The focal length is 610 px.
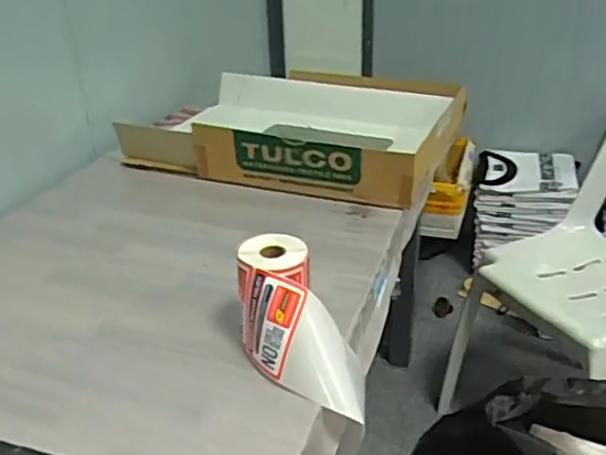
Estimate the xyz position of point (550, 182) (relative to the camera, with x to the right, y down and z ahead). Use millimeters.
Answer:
(667, -121, 1683)

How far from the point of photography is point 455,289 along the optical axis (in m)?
1.819

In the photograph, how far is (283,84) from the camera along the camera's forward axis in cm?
128.2

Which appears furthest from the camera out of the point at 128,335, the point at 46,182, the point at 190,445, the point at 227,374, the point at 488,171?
the point at 488,171

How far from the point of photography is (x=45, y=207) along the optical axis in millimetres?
1005

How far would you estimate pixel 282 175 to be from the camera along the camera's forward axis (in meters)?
1.000

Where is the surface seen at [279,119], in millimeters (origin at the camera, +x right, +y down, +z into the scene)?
(-52, -243, 1384)

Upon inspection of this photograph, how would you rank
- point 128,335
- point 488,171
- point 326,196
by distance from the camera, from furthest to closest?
point 488,171 → point 326,196 → point 128,335

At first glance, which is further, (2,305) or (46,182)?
(46,182)

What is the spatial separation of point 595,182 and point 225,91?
834 millimetres

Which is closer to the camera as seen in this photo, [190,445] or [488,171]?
[190,445]

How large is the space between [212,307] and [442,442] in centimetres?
43.2

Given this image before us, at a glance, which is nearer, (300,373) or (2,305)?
(300,373)

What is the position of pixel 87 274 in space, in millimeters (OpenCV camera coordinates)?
(-289, 63, 815)

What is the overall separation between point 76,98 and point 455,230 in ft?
2.785

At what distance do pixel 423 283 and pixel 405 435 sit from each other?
1.636 ft

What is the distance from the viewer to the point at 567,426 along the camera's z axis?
95.7 centimetres

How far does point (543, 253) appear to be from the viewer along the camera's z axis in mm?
1247

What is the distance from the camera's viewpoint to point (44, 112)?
1.057 meters

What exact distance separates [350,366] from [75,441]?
27.5cm

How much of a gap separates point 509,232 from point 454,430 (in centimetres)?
95.7

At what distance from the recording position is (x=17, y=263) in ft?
2.760

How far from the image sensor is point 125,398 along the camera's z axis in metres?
0.610
